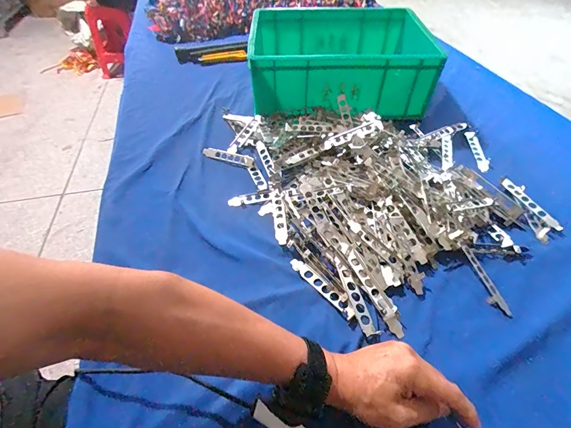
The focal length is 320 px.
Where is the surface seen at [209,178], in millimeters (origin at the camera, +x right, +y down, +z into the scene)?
(-147, -69, 616)

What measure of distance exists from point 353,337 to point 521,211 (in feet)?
1.22

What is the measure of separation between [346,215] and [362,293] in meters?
0.13

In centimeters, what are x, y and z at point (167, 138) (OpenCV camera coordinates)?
(-25.9, -16.4, 69.1)

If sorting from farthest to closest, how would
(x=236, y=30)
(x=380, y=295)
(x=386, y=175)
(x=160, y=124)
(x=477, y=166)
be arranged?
(x=236, y=30) → (x=160, y=124) → (x=477, y=166) → (x=386, y=175) → (x=380, y=295)

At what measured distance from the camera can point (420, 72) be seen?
654mm

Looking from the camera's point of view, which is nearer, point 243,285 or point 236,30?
point 243,285

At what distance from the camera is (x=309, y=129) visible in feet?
2.09

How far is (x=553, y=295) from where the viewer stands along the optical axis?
44.2cm

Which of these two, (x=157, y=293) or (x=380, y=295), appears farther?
(x=380, y=295)

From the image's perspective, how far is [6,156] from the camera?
5.871 feet

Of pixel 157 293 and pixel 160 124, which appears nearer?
pixel 157 293

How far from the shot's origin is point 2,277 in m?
0.18

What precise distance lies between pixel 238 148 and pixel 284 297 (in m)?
0.36

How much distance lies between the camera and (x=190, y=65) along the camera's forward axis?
38.03 inches

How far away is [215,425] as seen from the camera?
0.34 m

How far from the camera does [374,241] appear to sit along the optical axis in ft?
1.54

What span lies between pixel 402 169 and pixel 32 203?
1781mm

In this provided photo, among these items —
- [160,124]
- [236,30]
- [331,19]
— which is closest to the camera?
[160,124]

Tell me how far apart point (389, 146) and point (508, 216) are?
0.744 feet

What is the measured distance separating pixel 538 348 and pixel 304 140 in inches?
19.59

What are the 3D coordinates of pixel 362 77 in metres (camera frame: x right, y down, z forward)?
(0.163, -0.288, 0.667)

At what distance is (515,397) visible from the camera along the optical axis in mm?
353
